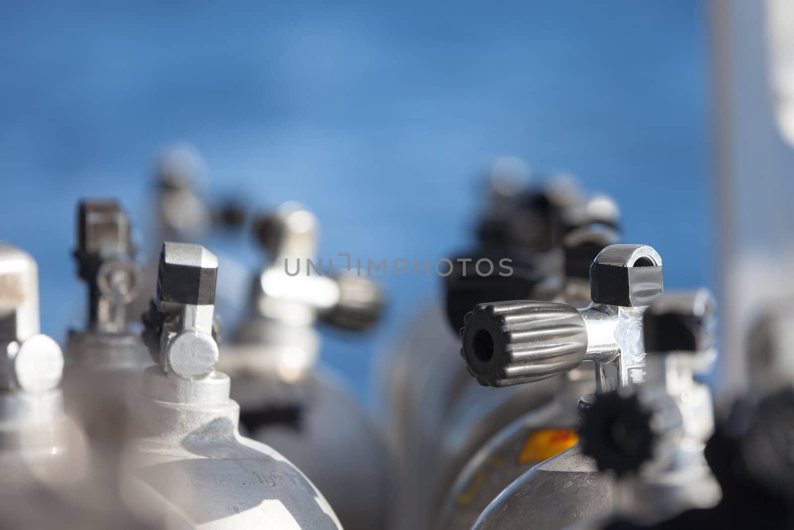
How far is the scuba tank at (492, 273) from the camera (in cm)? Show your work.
Edge pixels: (519, 169), (460, 529)
True span ≈ 25.1 cm
Span in the image = √((519 − 460)² + (529 − 169)²) = 365 px
Focal length ≈ 3570 px
Distance = focal length × true span ÷ span in the image = 3570 × 25.1 ÷ 365 = 245.5 cm
